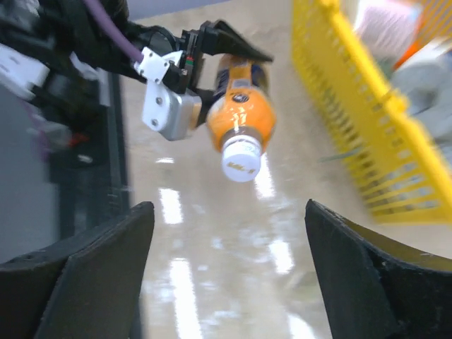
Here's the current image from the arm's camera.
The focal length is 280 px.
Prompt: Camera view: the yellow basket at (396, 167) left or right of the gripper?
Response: Right

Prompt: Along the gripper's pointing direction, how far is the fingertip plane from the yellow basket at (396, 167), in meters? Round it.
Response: 0.14 meters

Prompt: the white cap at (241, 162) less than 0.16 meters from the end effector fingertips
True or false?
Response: True

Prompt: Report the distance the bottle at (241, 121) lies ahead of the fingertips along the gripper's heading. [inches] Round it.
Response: 4 inches

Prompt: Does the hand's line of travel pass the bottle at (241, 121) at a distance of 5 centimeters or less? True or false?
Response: True

